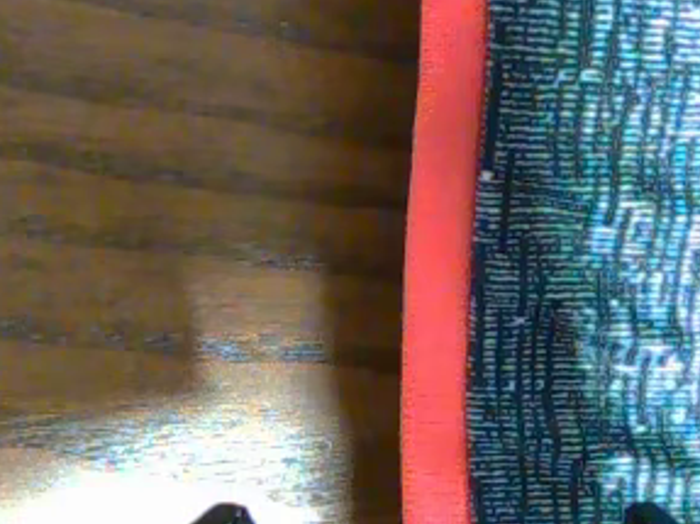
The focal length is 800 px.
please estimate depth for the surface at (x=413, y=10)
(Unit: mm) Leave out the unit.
122
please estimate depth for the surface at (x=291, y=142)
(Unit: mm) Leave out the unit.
119
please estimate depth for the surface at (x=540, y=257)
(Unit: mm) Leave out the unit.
114
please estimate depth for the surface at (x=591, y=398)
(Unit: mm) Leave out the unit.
116
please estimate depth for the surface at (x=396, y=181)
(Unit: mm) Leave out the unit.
125
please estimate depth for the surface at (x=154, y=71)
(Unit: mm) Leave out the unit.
112
